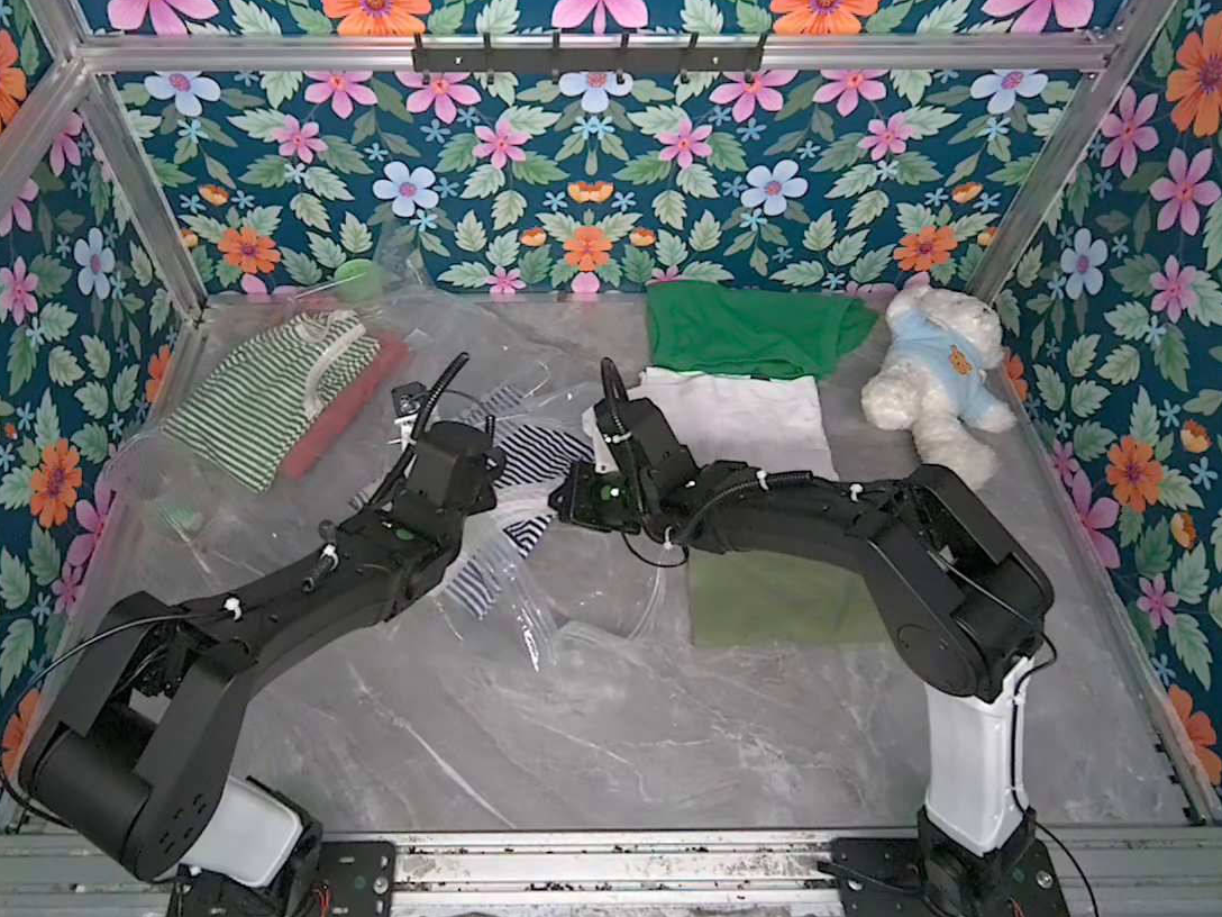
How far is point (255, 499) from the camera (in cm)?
98.9
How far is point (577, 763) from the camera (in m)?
0.825
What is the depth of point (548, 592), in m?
0.925
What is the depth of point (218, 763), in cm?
45.9
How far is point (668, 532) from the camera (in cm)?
73.5
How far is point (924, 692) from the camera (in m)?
0.553
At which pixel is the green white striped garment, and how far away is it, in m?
(245, 415), 1.039 m
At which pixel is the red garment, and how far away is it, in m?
(356, 390), 1.062 m
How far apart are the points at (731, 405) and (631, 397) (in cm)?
13.0
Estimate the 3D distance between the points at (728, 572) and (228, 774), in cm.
60.8
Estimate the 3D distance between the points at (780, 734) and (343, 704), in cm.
45.3
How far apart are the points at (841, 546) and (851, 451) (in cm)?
54.9
